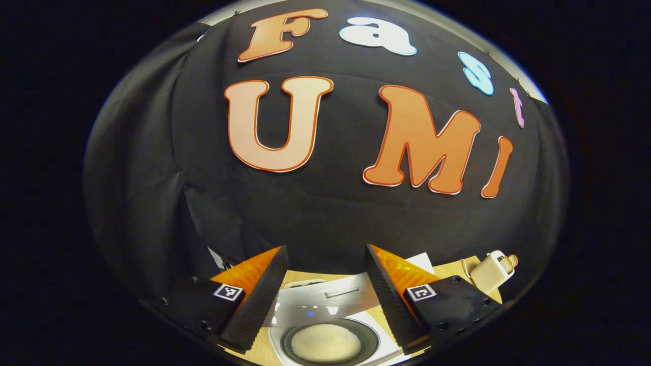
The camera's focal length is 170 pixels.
Which is closer to the camera if you compare the spot at (209, 232) and the spot at (339, 238)? The spot at (339, 238) is closer.
Along the viewing direction, how far away is the spot at (438, 266)? Maybe 52.6 cm.
What's the as-the-crow-flies distance from the spot at (432, 208) to the spot at (209, 232)? Roughly 95.1 cm.
Next: the spot at (404, 297) or the spot at (432, 208), which is closer to the camera? It's the spot at (404, 297).
